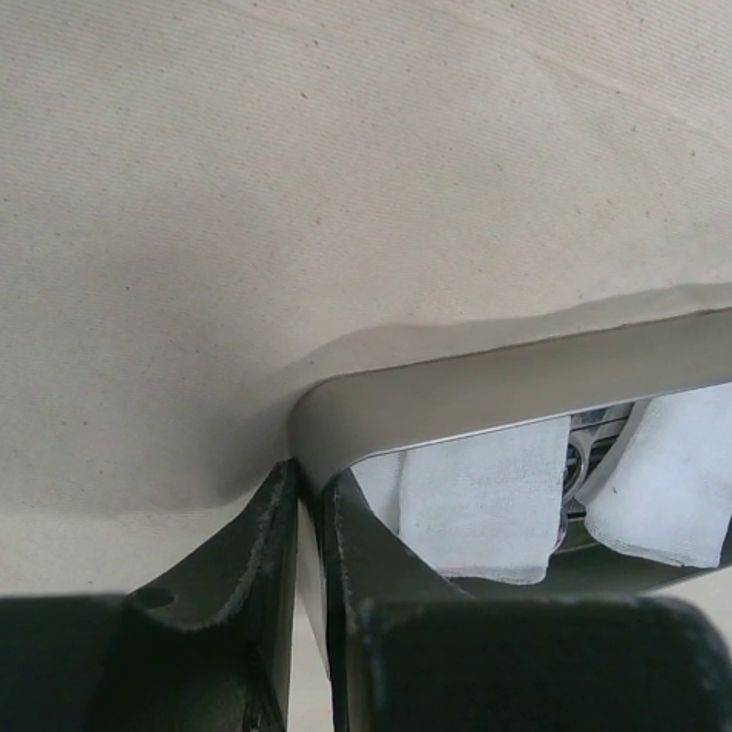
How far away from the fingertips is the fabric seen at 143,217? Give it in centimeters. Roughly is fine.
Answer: 7cm
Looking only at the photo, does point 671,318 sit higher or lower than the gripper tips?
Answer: higher
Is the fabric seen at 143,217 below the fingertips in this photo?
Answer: no
